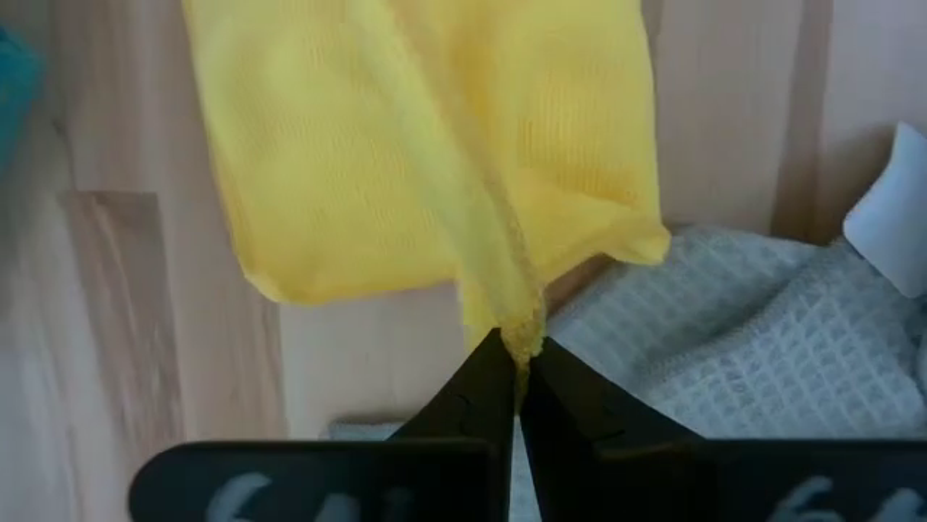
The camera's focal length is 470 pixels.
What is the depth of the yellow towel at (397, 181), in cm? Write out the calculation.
True span ≈ 14.1 cm
Edge pixels: (217, 181), (656, 181)
Apparent span = 656 − 217 = 439 px
Distance = focal length × true span ÷ apparent span = 470 × 14.1 ÷ 439 = 15.1 cm
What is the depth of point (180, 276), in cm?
17.8
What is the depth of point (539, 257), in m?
0.14
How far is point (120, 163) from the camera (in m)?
0.17
